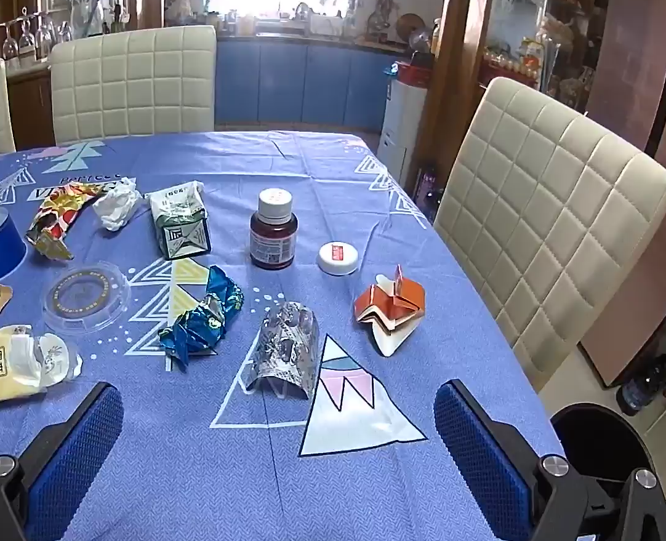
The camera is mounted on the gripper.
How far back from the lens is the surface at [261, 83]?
112.5 inches.
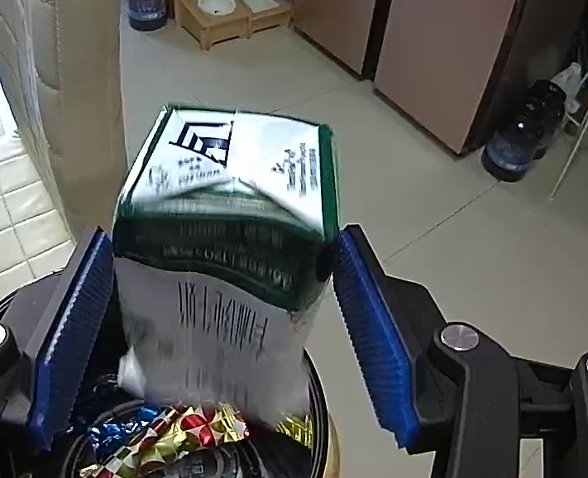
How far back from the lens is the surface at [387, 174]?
56.0 inches.
